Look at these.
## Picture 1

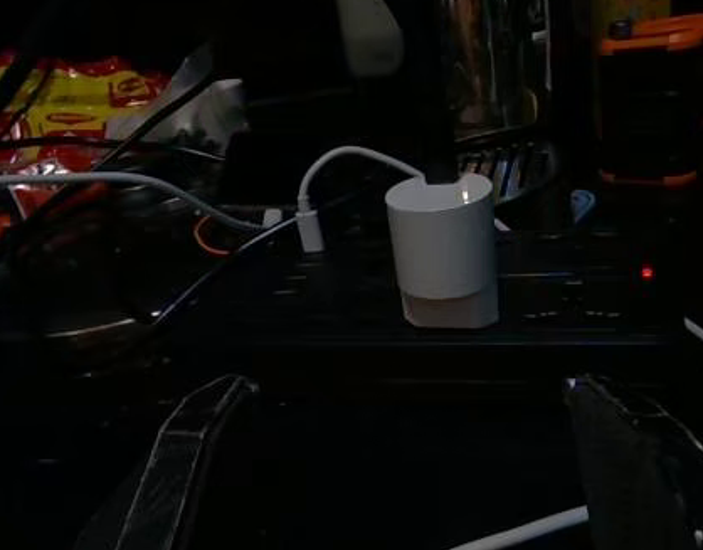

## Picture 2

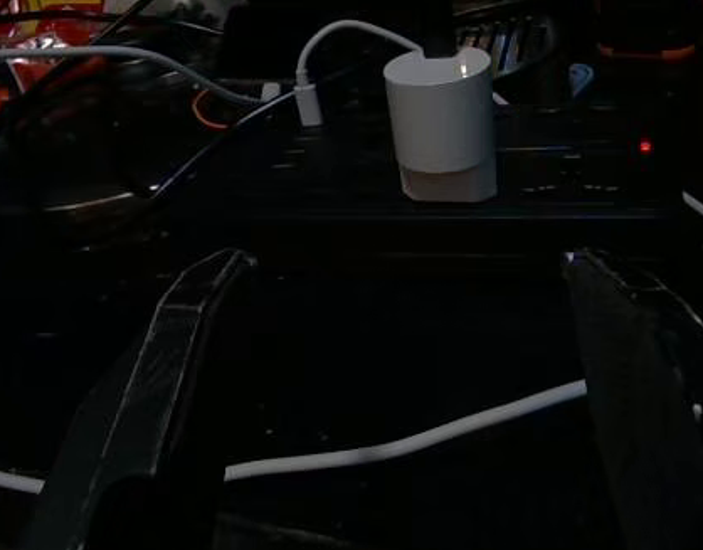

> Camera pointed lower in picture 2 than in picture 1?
Yes.
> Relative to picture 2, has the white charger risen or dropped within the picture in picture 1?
Dropped.
